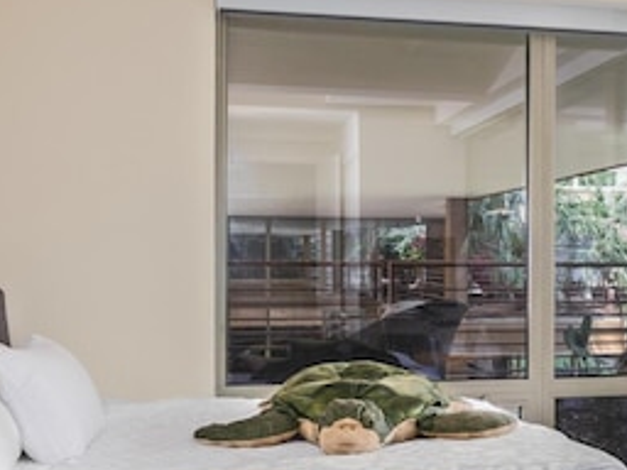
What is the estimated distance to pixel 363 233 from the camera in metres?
4.23

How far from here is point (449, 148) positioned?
171 inches

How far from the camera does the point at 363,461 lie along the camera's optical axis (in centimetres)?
255

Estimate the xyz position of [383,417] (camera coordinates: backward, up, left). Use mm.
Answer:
(-2873, -568, -221)

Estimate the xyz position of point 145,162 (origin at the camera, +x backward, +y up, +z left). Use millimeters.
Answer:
(-3986, 300, 691)

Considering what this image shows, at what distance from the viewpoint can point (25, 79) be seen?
393 cm

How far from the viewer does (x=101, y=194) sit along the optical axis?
156 inches

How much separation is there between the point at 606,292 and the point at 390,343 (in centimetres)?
109

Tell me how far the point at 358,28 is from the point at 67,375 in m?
2.07

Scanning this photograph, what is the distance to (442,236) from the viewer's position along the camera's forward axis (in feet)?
14.1

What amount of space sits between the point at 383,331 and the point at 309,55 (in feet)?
4.26

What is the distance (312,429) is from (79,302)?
1.46 meters

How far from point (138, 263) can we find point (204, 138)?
0.60 metres

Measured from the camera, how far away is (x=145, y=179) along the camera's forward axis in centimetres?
398

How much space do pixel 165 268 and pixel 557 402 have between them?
1.93 metres

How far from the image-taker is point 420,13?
13.6 feet

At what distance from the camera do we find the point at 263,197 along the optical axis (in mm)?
4179

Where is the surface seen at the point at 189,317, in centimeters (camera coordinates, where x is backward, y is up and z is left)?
(-399, -35, 51)
